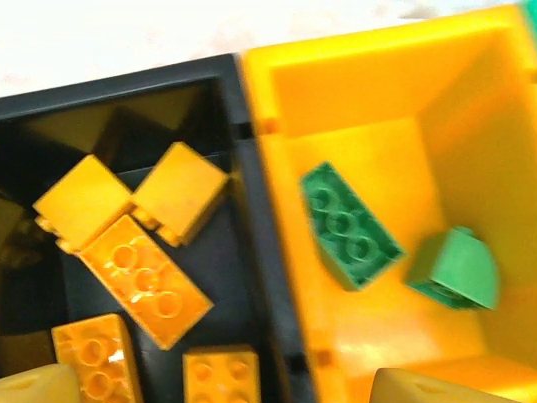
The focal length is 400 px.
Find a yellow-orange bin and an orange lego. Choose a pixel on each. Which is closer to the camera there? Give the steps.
Yellow-orange bin: pixel (425, 112), depth ≈ 22.4 cm
Orange lego: pixel (221, 374), depth ≈ 17.4 cm
Compare the depths: 17.4 < 22.4
Answer: orange lego
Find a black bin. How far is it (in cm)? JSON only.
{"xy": [12, 145], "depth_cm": 17.1}
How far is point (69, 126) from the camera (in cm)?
16.9
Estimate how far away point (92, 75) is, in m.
0.24
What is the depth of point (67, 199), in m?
0.19
